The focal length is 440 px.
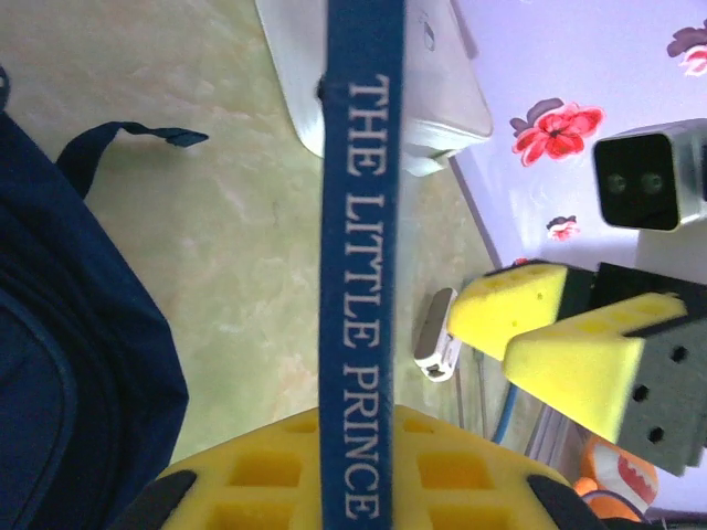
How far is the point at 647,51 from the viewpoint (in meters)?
0.52

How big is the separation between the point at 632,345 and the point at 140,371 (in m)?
0.19

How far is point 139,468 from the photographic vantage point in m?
0.18

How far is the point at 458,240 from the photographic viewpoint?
59.2 centimetres

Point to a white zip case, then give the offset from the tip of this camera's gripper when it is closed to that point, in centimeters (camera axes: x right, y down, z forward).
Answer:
[431, 99], offset (7.2, -18.4, 31.0)

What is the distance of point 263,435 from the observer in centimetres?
7.4

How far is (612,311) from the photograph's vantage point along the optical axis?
154 mm

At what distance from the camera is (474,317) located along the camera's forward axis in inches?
7.59

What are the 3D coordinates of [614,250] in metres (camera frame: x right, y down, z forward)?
(0.372, -0.021, 0.612)

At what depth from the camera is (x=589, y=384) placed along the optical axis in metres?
0.14

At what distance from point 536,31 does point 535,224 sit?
0.873 feet

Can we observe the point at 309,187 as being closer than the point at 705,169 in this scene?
No

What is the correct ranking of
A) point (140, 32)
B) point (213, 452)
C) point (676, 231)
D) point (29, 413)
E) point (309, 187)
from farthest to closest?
point (309, 187)
point (140, 32)
point (676, 231)
point (29, 413)
point (213, 452)

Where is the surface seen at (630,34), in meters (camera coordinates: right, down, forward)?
(0.334, -0.278, 0.519)

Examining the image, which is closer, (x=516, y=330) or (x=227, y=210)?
(x=516, y=330)

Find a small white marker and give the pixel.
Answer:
[439,331]

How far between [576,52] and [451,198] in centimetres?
24.1

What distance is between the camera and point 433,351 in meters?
0.43

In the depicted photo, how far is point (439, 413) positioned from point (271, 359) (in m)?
0.21
